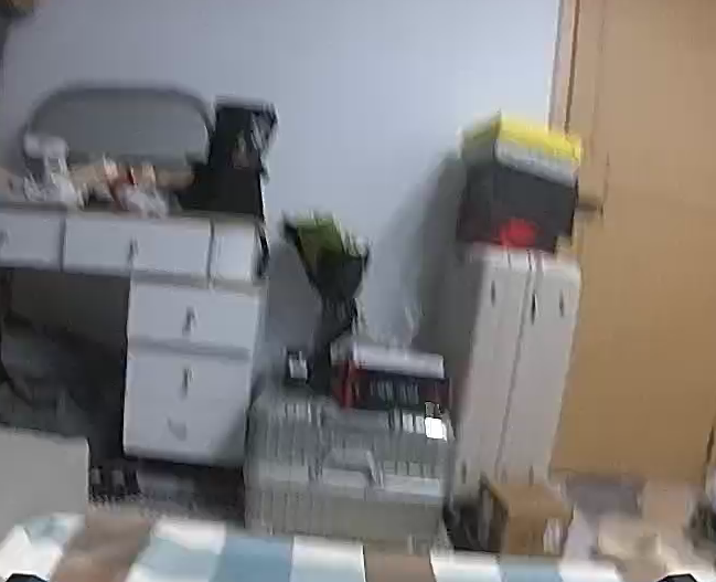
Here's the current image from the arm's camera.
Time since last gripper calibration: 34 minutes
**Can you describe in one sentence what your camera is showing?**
I see a blurry view of a cluttered bedroom, with furniture and boxes along a pale wall and a striped surface in the foreground.

**Camera distance of the spot at 447,118?**
218 cm

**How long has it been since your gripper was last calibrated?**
34 minutes

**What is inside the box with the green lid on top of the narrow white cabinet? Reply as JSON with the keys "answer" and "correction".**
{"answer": null, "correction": "The lid of the box on top of the cabinet is yellow, not green, and its contents can't be seen."}

**Need the closer of the wooden door @ 661,187 and the white desk @ 130,252 to the camera.**
the white desk

**At what distance from the camera does the spot at 638,86 appear?**
222 cm

